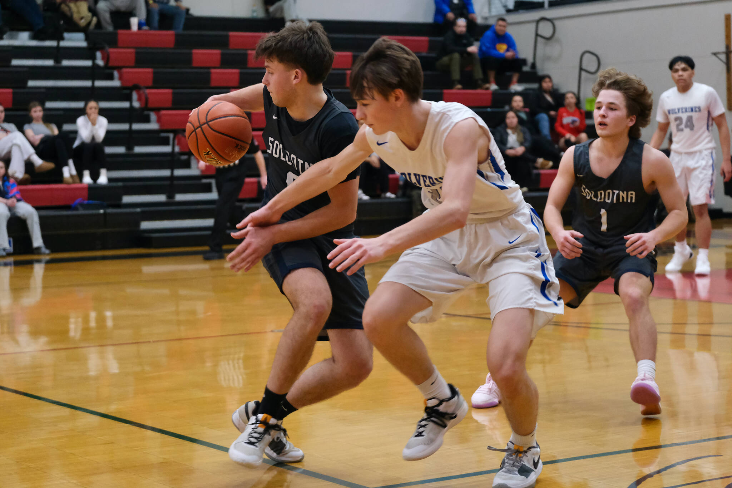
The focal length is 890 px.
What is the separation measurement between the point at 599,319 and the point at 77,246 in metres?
6.58

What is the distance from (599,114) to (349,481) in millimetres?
2033

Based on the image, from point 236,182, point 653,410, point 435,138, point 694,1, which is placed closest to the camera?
point 435,138

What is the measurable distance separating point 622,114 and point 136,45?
414 inches

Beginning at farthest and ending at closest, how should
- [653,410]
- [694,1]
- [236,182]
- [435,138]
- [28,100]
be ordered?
[694,1]
[28,100]
[236,182]
[653,410]
[435,138]

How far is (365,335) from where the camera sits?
3.19m

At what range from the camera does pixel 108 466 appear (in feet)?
9.95

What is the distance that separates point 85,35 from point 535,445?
38.8 feet

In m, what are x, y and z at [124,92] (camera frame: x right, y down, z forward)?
(-3.39, -2.14, 12.56)

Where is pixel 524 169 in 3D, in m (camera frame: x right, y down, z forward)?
(2.28, -1.07, 12.80)

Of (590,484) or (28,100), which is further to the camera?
(28,100)

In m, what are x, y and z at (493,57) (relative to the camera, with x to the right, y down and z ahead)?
(2.14, -3.15, 15.04)

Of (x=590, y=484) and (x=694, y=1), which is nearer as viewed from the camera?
(x=590, y=484)

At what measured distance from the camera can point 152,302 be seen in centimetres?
677

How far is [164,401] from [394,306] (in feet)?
5.01

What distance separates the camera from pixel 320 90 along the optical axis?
3223 mm

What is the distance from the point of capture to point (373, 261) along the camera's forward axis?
8.04 ft

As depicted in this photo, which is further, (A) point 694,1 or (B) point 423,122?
(A) point 694,1

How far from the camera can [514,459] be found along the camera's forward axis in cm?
283

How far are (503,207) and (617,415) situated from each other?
124 cm

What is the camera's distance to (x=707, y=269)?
7770 millimetres

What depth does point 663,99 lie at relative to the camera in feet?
25.4

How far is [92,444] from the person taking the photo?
130 inches
